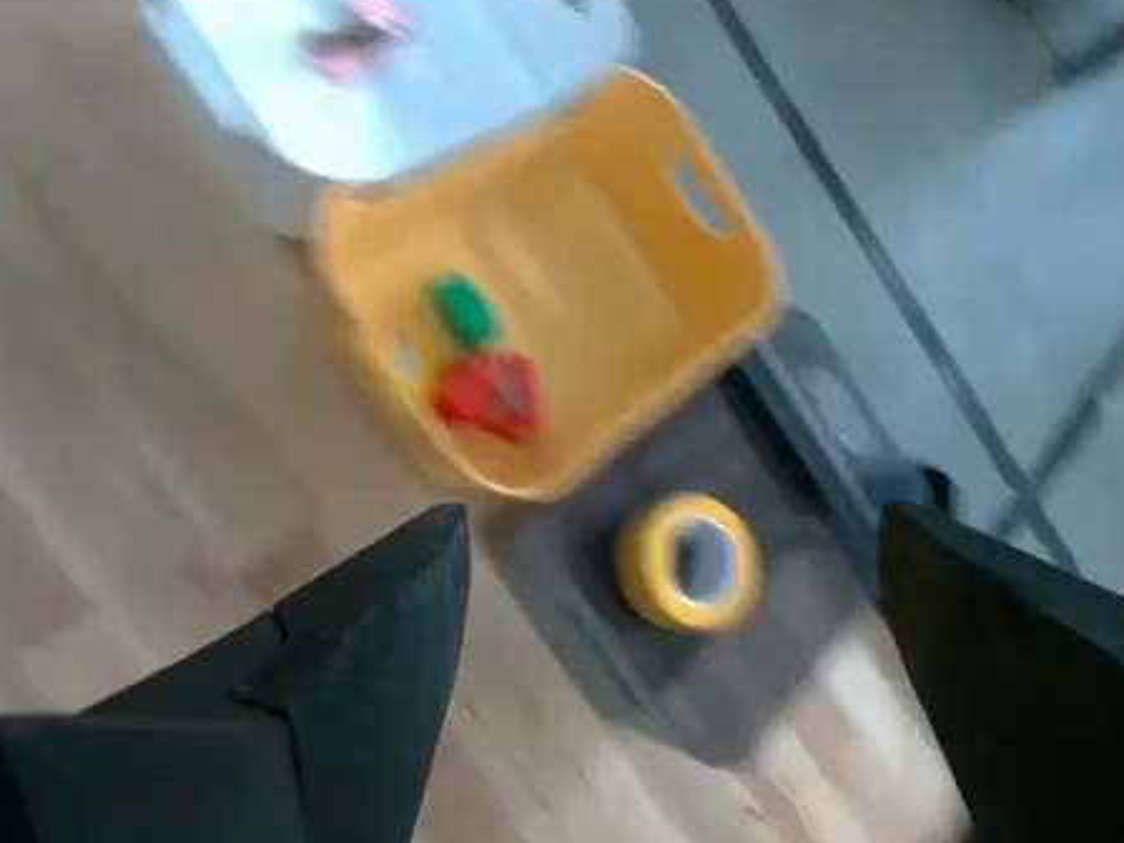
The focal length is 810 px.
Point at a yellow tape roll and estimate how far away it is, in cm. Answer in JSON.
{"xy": [686, 548], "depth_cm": 38.5}
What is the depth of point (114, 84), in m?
0.352
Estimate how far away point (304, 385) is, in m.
0.362
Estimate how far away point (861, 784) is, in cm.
46.3
